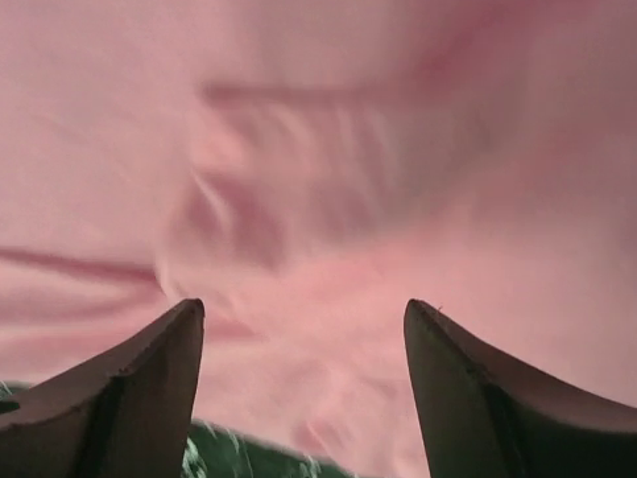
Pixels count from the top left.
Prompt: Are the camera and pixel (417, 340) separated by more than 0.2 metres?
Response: nope

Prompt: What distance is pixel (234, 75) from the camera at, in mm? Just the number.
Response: 172

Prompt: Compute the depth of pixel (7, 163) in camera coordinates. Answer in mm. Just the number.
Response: 236

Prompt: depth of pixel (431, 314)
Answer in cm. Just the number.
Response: 12.9

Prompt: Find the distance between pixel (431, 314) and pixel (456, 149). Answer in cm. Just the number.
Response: 5.8

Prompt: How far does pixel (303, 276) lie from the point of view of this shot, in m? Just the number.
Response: 0.208

